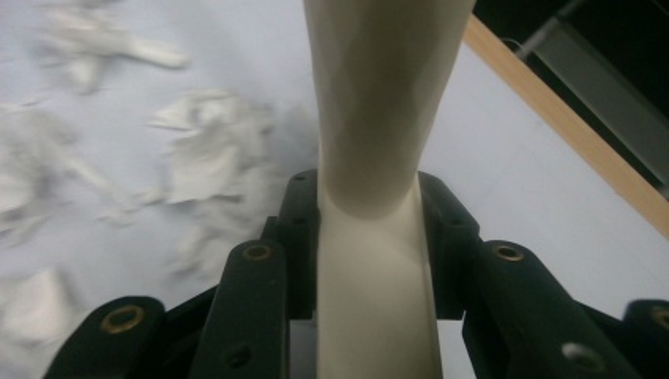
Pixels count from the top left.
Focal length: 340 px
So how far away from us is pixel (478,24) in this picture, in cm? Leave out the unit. 34.1
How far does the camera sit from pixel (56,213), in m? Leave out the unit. 0.119
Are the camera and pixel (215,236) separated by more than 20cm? Nope
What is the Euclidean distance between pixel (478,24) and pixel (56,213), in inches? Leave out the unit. 14.6
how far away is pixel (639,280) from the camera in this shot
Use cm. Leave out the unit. 22.6
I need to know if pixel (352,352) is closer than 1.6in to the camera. Nope
